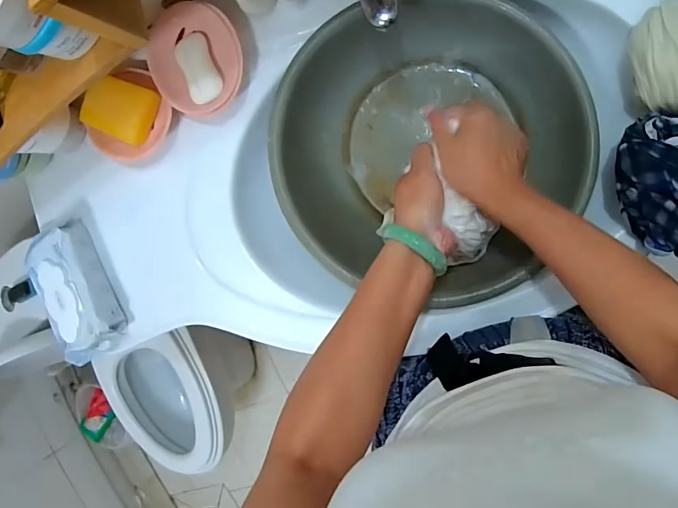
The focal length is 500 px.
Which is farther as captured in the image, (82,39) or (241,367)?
(241,367)

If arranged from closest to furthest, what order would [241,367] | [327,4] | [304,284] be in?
[327,4]
[304,284]
[241,367]

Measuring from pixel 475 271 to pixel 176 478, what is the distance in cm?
169.6

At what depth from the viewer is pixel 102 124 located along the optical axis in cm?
58.5

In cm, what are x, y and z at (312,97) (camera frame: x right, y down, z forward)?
(-3.6, -18.7, 57.2)

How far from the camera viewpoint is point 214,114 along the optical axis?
1.924ft

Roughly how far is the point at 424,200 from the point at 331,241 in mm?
192

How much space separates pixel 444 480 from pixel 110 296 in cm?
55.7

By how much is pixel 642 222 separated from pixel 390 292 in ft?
0.92

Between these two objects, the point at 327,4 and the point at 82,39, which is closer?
the point at 82,39

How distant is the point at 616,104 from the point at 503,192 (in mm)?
271

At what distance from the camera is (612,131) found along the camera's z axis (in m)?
0.53

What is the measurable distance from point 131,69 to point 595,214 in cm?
61.6

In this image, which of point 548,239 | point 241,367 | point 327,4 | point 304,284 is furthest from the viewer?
point 241,367

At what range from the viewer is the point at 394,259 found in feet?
1.40

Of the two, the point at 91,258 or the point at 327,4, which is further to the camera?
the point at 91,258

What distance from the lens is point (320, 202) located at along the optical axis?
1.990 feet

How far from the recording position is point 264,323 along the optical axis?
0.63 metres

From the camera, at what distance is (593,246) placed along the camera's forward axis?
36.8cm

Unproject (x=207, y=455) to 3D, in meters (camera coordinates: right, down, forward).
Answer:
(-0.370, 0.528, 1.222)

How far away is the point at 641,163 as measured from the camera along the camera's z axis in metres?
0.42

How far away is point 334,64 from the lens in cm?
56.5

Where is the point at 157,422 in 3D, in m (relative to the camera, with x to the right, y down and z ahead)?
(-0.540, 0.468, 1.306)
